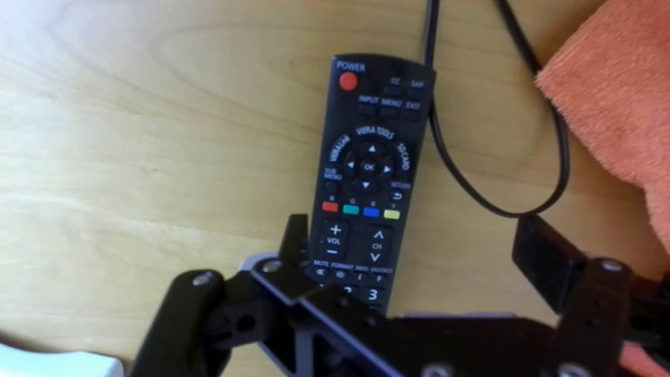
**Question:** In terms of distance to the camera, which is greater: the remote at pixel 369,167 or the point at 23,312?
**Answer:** the point at 23,312

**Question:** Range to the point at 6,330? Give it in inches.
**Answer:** 9.6 in

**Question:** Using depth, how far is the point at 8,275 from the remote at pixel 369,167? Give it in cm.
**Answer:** 22.8 cm

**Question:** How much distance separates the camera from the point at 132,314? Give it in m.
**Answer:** 0.244 m

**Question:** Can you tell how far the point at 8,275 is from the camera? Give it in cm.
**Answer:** 23.3 cm

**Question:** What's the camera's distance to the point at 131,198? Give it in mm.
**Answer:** 224 mm

